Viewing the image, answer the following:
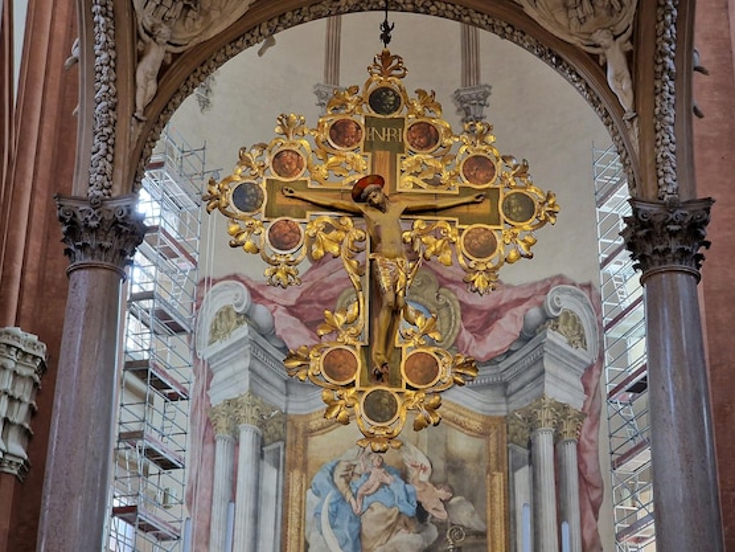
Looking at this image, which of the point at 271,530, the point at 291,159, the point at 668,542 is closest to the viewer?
the point at 668,542

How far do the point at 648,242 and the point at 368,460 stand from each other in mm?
6545

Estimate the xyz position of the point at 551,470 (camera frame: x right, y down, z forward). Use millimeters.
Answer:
(1745, 1839, 15291)

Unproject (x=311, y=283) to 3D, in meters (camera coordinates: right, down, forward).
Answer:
(-0.57, 0.08, 16.30)

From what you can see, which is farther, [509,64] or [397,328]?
[509,64]

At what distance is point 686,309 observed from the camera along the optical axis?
952 cm

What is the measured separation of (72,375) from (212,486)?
6.15 meters

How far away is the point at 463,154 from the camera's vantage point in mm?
10722

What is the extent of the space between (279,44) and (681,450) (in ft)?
29.7

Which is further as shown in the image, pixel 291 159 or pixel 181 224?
pixel 181 224

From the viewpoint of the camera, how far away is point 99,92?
1031 centimetres

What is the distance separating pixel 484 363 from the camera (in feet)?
52.4

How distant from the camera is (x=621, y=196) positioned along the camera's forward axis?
16011mm

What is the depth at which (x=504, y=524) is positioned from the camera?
602 inches

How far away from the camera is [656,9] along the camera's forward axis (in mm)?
10274

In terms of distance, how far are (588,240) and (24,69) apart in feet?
19.9

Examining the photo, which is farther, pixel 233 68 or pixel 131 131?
pixel 233 68

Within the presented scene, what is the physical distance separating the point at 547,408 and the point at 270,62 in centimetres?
466

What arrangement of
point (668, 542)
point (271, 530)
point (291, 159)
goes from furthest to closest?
point (271, 530)
point (291, 159)
point (668, 542)

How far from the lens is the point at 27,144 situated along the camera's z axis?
1226cm

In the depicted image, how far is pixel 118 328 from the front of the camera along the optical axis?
9669 millimetres

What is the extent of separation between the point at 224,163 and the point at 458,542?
4458 mm

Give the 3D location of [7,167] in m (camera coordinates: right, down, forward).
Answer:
(-2.69, -0.81, 12.12)
